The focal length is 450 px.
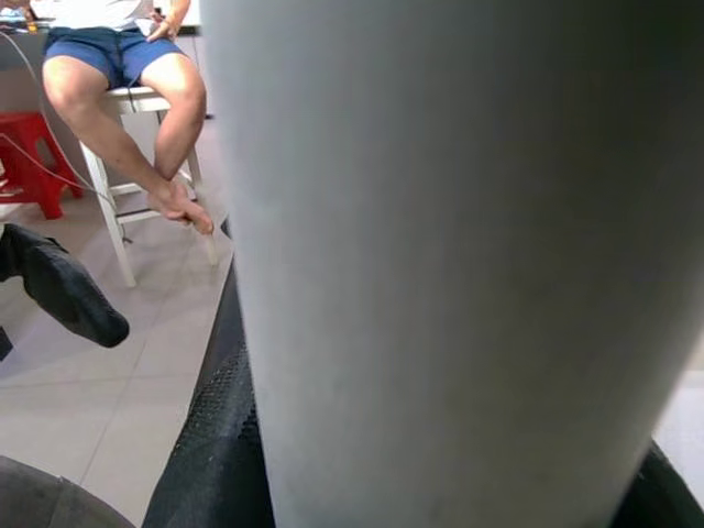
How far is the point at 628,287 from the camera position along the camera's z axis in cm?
4.7

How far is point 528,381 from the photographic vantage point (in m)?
0.051

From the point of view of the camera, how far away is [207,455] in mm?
63

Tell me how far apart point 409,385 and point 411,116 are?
1.20 inches

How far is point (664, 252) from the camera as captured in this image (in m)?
0.047

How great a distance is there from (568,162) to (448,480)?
4.2 centimetres

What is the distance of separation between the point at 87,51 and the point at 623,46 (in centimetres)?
148.5

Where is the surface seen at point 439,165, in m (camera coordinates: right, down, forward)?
(0.008, -0.010, 0.044)

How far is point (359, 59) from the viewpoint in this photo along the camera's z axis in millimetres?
43

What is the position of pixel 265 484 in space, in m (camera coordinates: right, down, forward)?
(-0.013, 0.032, 0.065)

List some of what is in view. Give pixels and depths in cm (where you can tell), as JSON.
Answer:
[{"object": "red stool", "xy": [33, 166]}, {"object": "leg", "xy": [440, 264], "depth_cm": 4.7}]

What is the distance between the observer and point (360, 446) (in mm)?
59

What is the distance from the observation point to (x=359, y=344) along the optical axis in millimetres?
53

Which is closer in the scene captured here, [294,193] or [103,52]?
[294,193]

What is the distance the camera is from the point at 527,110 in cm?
4.1

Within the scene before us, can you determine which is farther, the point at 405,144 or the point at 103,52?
the point at 103,52

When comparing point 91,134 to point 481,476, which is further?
point 91,134
